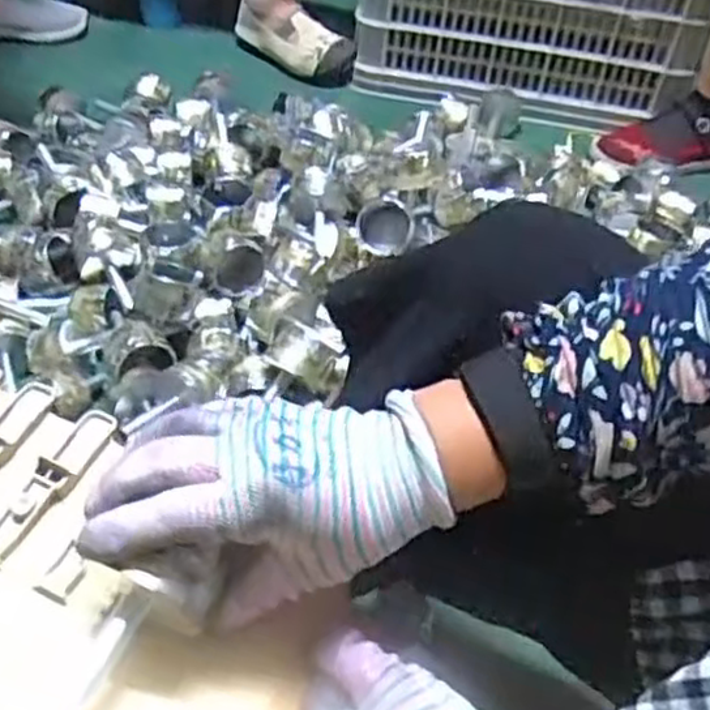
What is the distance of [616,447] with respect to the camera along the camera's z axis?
35.8 cm

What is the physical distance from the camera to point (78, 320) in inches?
34.07

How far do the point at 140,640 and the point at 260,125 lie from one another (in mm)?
839

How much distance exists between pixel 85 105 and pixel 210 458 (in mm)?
929

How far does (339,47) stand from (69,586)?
3.499 feet

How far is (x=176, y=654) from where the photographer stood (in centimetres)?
39.2

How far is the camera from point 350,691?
37.2 cm

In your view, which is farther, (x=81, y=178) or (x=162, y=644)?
(x=81, y=178)

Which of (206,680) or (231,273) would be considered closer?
(206,680)

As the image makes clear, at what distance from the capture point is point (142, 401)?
0.816 m

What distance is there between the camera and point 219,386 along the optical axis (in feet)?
2.569

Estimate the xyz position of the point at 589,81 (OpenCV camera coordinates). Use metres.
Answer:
(0.347, -0.406, 1.284)

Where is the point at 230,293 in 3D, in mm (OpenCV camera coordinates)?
(-130, -65, 898)

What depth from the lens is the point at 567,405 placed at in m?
0.355

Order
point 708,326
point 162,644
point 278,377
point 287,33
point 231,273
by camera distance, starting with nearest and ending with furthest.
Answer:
point 708,326
point 162,644
point 278,377
point 231,273
point 287,33

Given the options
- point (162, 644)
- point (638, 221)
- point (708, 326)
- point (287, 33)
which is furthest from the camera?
point (287, 33)

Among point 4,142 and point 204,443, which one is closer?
point 204,443

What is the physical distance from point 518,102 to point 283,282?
0.619m

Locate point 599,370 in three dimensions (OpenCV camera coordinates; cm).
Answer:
(9.9, 0.6, 35.5)

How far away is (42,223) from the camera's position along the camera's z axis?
0.947m

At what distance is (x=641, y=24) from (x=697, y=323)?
0.995m

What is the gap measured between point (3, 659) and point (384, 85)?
3.629 ft

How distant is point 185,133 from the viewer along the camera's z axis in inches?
44.62
